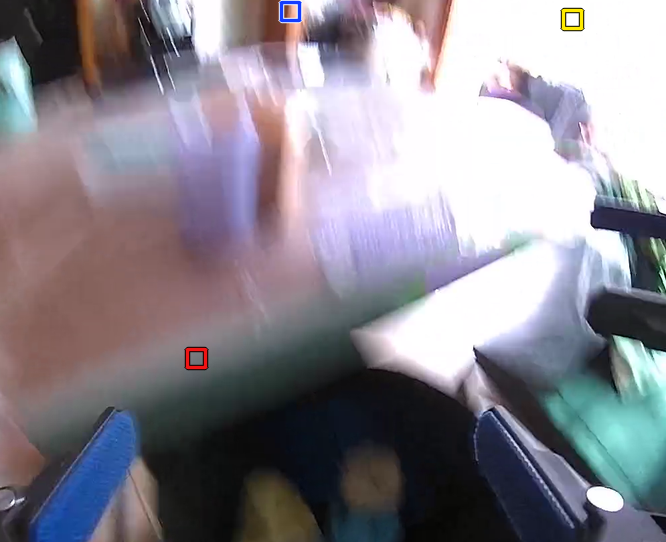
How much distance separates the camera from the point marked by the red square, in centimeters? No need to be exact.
14 centimeters
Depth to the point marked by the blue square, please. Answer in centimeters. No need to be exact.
152 centimeters
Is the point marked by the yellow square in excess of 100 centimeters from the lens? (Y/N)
Y
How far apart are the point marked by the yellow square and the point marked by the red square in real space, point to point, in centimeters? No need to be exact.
327 centimeters
